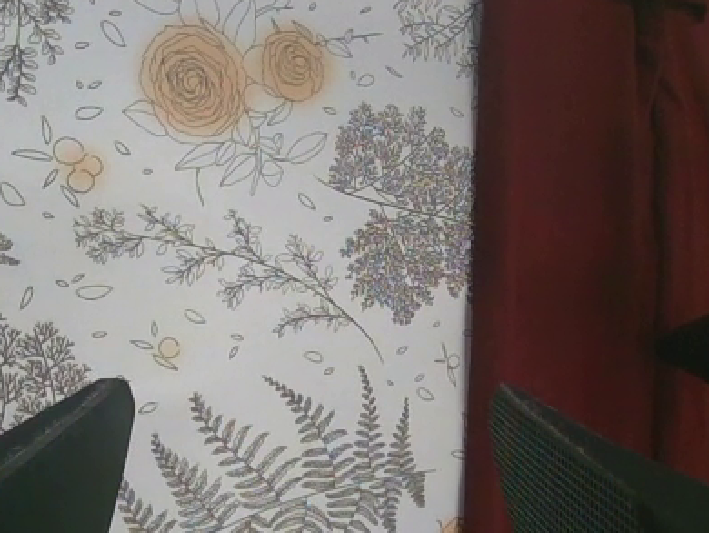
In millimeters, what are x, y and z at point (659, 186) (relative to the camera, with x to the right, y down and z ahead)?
(164, -43, 396)

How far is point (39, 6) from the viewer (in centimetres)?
21.9

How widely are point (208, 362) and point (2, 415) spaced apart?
0.069 meters

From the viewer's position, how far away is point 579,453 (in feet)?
0.332

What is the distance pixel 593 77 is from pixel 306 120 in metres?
0.166

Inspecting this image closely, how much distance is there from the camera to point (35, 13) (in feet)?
0.714

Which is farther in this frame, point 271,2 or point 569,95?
point 569,95

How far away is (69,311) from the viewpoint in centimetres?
22.1

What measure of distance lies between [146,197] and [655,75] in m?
0.289

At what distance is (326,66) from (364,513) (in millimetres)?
178

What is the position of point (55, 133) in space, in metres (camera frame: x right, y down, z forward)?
(-0.094, -0.042, 0.220)

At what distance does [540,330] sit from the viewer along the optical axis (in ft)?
1.126

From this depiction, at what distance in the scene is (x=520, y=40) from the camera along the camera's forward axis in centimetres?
33.1

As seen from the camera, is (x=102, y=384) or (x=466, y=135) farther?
(x=466, y=135)

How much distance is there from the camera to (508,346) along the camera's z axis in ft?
1.075

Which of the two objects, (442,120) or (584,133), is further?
(584,133)

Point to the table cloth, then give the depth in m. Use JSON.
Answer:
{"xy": [308, 468], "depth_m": 0.271}

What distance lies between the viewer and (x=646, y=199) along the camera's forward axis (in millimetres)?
389
